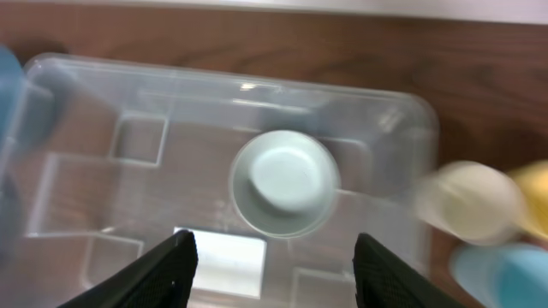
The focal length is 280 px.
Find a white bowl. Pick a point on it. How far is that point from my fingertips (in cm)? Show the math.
Where the fingertips would meet: pixel (270, 254), depth ≈ 9.5 cm
White bowl: pixel (284, 182), depth ≈ 35.9 cm
Forward = object depth − fingertip depth = 35.9 − 9.5 = 26.4 cm
Right of the fingertips ≈ 1.7 cm
Down from the fingertips ≈ 0.4 cm
Distance = √(forward² + right² + down²) = √(26.4² + 1.7² + 0.4²) = 26.5 cm
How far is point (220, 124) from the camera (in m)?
0.369
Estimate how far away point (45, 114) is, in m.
0.280
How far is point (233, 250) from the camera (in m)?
0.353
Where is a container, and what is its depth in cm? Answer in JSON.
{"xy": [121, 180], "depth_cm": 38.2}
